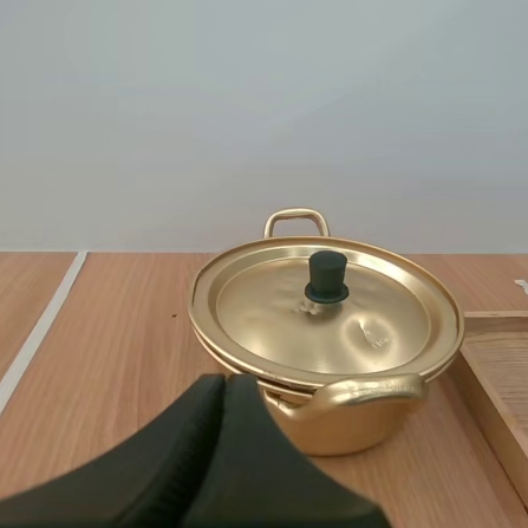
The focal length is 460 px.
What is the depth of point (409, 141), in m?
0.44
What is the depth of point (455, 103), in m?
0.43
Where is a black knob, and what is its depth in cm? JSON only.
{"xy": [325, 287], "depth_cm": 27.6}
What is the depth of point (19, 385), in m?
0.31
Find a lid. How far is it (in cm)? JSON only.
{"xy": [301, 311], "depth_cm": 27.0}
